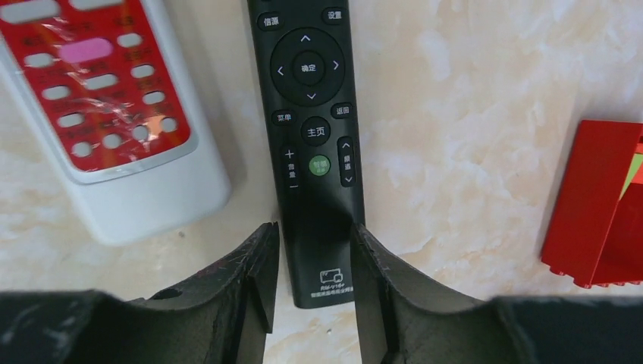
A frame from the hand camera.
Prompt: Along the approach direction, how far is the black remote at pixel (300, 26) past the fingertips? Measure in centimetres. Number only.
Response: 4.7

